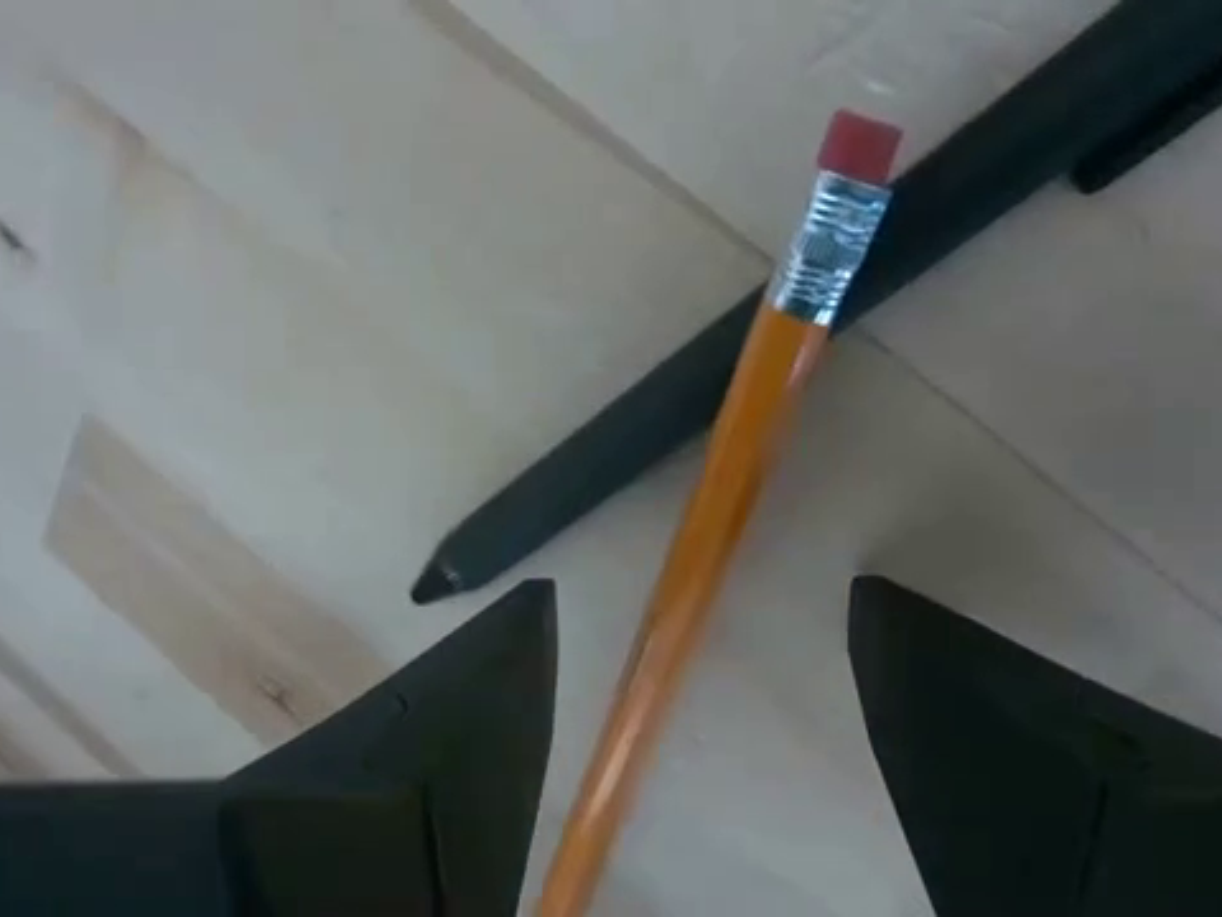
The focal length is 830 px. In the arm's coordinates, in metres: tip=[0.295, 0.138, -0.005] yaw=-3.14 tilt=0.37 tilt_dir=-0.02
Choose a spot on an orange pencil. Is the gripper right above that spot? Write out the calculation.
Orange pencil: at (859, 149)
Where the gripper would land: (706, 604)
Error right in the picture: about 0.015 m
Error up in the picture: about 0.056 m
Picture right, in the arm's axes = (cos(yaw), sin(yaw)) = (cos(-3.14), sin(-3.14)) = (-1.000, -0.002)
Picture up, in the arm's axes = (-sin(yaw), cos(yaw)) = (0.002, -1.000)
Move = error right * picture right + error up * picture up = 0.015 * (-1.000, -0.002) + 0.056 * (0.002, -1.000) = (-0.015, -0.056) m
New position = tip + move = (0.295, 0.138) + (-0.015, -0.056) = (0.280, 0.082) m
Distance to move = sqrt((-0.015)^2 + (-0.056)^2) = 0.058 m
Lined up (within 0.02 m)? 0.058 >= 0.02, so no
